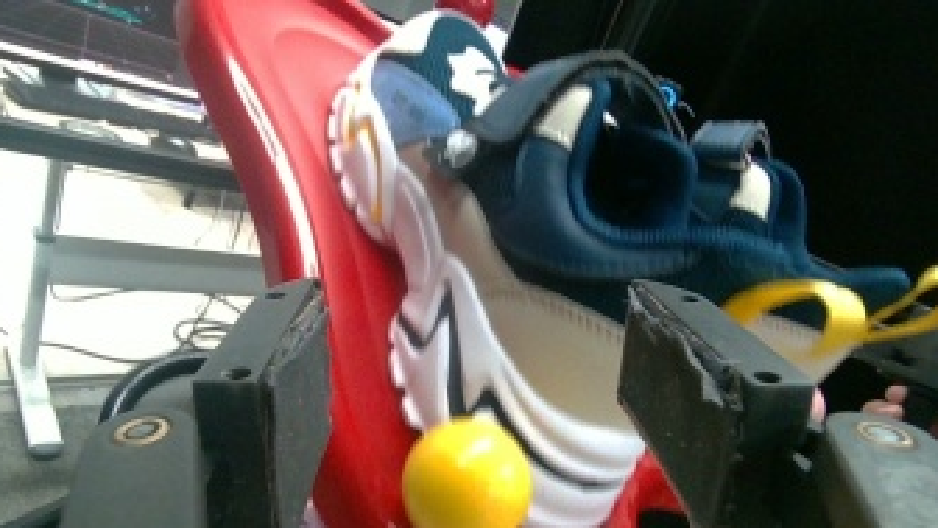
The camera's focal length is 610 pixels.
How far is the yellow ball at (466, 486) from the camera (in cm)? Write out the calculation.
True size ≈ 3.2 cm
Opposite edges: (403, 486), (531, 486)
Size in the image = 531 − 403 = 128 px
Distance from the camera = focal length × true size / size in the image = 610 × 3.2 / 128 = 15.2 cm
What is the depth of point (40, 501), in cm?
127.2
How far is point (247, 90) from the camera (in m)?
0.220
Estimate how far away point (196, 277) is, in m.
1.821
